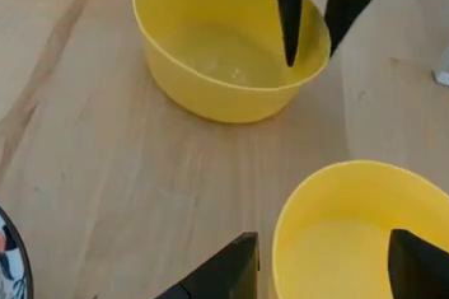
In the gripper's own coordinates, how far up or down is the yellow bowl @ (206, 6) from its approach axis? 6.5 cm up.
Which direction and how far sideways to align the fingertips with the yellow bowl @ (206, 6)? 6.3 cm to the left.
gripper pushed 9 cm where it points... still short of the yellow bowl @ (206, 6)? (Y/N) Y.
